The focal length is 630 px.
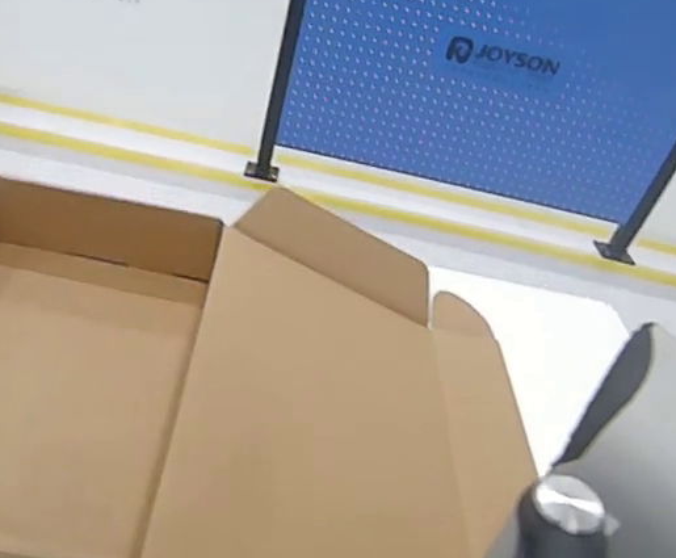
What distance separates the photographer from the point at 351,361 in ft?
1.553

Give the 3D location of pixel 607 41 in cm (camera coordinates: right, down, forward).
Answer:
(89.6, -79.3, 233.3)

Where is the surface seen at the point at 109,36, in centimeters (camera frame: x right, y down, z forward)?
(-85.5, -92.5, 234.5)

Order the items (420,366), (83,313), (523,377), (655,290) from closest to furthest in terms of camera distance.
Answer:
1. (83,313)
2. (420,366)
3. (523,377)
4. (655,290)

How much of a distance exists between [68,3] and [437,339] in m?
2.297

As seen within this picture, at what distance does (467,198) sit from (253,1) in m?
1.162

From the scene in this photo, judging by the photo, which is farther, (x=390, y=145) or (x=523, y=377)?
(x=390, y=145)

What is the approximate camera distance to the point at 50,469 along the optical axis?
0.360 m

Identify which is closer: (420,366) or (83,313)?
(83,313)

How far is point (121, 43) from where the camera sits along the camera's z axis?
236.1 centimetres

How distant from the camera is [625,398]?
95mm

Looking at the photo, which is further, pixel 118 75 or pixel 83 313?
pixel 118 75

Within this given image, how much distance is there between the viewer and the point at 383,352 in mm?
508

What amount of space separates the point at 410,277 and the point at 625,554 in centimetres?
49.1

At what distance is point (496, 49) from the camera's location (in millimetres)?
2361

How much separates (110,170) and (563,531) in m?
2.421

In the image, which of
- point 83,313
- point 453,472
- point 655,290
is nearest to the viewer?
point 453,472

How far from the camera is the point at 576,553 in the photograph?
0.079 metres

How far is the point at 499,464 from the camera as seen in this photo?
0.470 metres

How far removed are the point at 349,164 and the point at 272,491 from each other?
94.73 inches

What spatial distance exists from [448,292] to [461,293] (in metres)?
0.038

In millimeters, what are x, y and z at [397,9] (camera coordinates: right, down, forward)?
(199, -921, 2296)

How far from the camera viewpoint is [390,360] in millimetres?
506
